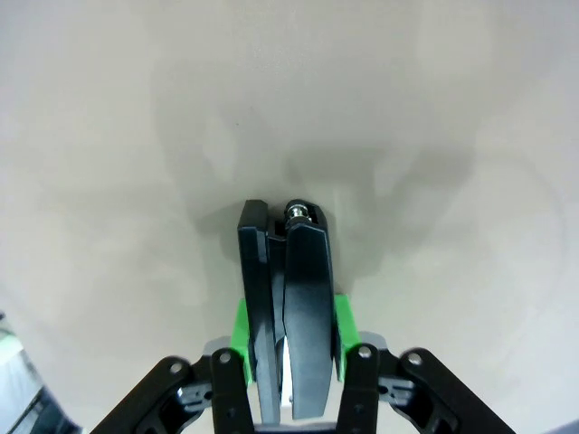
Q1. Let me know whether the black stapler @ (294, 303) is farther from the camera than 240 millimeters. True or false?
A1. false

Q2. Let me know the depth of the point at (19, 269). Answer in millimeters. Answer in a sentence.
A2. As far as I can tell, the point at (19, 269) is 184 millimeters from the camera.

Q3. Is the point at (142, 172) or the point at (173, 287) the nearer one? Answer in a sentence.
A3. In the comparison between the point at (142, 172) and the point at (173, 287), the closer to the camera is the point at (142, 172).

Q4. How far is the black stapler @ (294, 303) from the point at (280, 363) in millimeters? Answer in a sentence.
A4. The real-world distance between the black stapler @ (294, 303) and the point at (280, 363) is approximately 35 millimeters.

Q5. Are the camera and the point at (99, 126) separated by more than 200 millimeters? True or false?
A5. false

